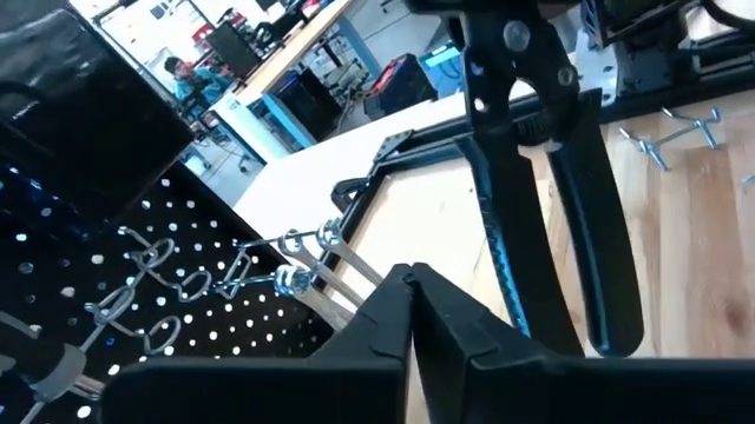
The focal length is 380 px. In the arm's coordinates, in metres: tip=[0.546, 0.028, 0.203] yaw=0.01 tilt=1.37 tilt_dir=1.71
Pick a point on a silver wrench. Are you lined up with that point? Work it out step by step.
Silver wrench: pixel (332, 242)
Going straight down, the gripper lands: below the image
Offset right in the image ~ -0.092 m
Offset up in the image ~ 0.141 m
Image right, in the arm's axes = (cos(yaw), sin(yaw)) = (cos(0.01), sin(0.01)) = (1.000, 0.010)
Image up, in the arm's axes = (-sin(yaw), cos(yaw)) = (-0.010, 1.000)
Move = offset right * image right + offset up * image up = -0.092 * (1.000, 0.010) + 0.141 * (-0.010, 1.000) = (-0.093, 0.140) m
Goal = tip + move = (0.546, 0.028) + (-0.093, 0.140) = (0.453, 0.168) m
Distance to move = sqrt((-0.093)**2 + 0.140**2) = 0.168 m
Lined up (within 0.02 m)? 0.168 >= 0.02, so no
